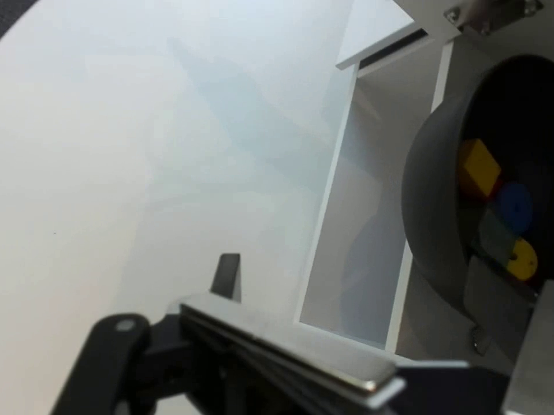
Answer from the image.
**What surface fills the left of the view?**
A smooth, plain white surface

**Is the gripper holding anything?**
I can't tell for sure, because the gripper is only partly visible at the bottom edge and a pale grey bar lies across it.

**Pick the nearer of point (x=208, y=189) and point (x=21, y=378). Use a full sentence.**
For point (x=208, y=189) versus point (x=21, y=378), closer to the camera is point (x=21, y=378).

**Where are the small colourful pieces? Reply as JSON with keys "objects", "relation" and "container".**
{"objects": "small colourful pieces", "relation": "in", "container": "dark bowl"}

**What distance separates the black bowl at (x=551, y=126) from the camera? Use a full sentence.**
The image puts the black bowl at (x=551, y=126) at a depth of 11.7 inches.

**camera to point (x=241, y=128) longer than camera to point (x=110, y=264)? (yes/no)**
yes

